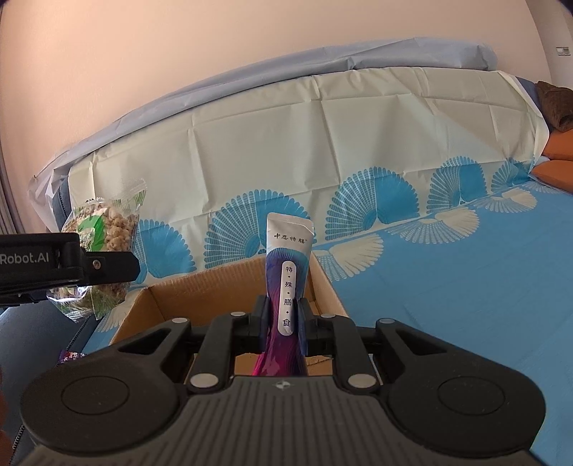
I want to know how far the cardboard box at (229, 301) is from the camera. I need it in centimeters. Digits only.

41.9

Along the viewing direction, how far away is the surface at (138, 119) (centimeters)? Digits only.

58.0

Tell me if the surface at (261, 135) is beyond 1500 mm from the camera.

No.

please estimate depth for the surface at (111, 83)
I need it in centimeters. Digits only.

62.6

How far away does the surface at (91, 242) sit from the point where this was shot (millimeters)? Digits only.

138

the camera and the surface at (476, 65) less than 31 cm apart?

No.

